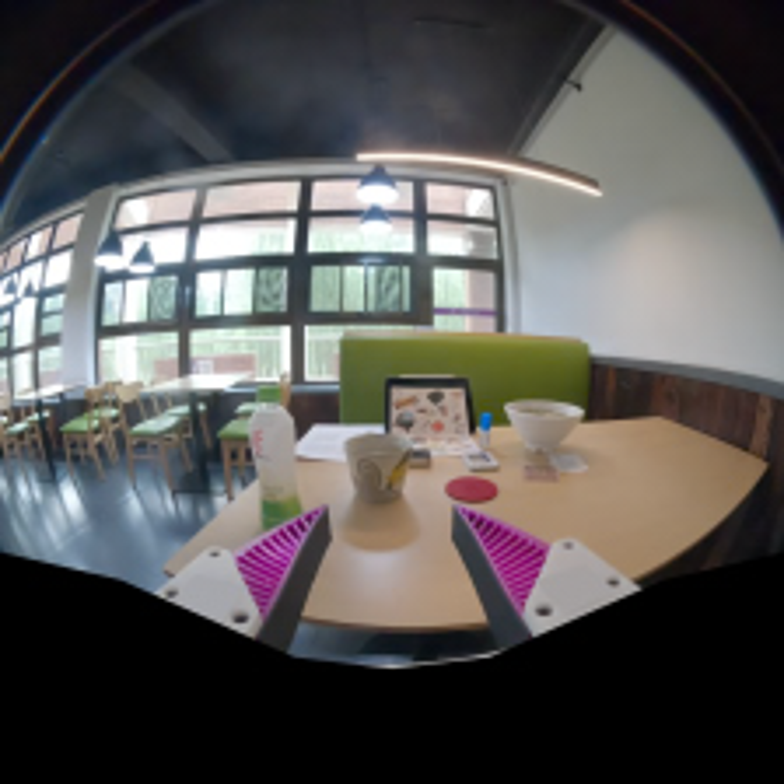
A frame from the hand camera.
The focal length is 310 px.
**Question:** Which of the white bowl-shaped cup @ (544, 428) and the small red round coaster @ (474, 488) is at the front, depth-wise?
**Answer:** small red round coaster

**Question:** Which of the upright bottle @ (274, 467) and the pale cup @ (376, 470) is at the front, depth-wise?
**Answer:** upright bottle

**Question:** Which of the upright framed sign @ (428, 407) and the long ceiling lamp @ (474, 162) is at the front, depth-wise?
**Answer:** upright framed sign

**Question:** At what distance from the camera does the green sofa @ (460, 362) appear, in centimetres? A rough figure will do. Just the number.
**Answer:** 144

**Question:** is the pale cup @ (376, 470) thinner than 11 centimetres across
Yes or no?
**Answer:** Yes.

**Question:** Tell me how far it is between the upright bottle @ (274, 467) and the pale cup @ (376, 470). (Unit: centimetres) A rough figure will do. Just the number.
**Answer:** 15

